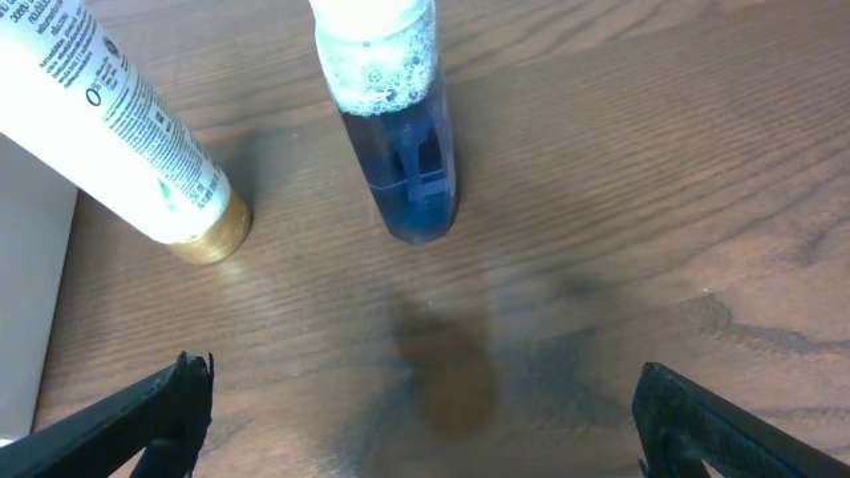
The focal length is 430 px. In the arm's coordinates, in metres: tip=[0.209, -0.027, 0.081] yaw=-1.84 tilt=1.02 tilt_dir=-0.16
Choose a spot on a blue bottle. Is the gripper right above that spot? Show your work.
Blue bottle: pixel (403, 146)
Where the gripper would land: (459, 450)
Offset right in the picture ≈ -0.011 m
Offset up in the picture ≈ 0.096 m
Picture right, in the arm's axes = (cos(yaw), sin(yaw)) = (cos(-1.84), sin(-1.84)) = (-0.266, -0.964)
Picture up, in the arm's axes = (-sin(yaw), cos(yaw)) = (0.964, -0.266)
Move = offset right × picture right + offset up × picture up = -0.011 × (-0.266, -0.964) + 0.096 × (0.964, -0.266) = (0.095, -0.015) m
New position = tip + move = (0.209, -0.027) + (0.095, -0.015) = (0.304, -0.042) m
Length of the move = √(0.095² + (-0.015)²) = 0.096 m
Lined up (within 0.02 m)? 0.096 ≥ 0.02, so no
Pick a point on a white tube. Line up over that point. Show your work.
White tube: pixel (109, 118)
Where the gripper would land: (459, 450)
Offset right in the picture ≈ -0.119 m
Offset up in the picture ≈ 0.102 m
Picture right, in the arm's axes = (cos(yaw), sin(yaw)) = (cos(-1.84), sin(-1.84)) = (-0.266, -0.964)
Picture up, in the arm's axes = (-sin(yaw), cos(yaw)) = (0.964, -0.266)
Move = offset right × picture right + offset up × picture up = -0.119 × (-0.266, -0.964) + 0.102 × (0.964, -0.266) = (0.130, 0.088) m
New position = tip + move = (0.209, -0.027) + (0.130, 0.088) = (0.339, 0.061) m
Length of the move = √(0.130² + 0.088²) = 0.157 m
Lined up before the move (within 0.02 m)? 0.157 ≥ 0.02, so no
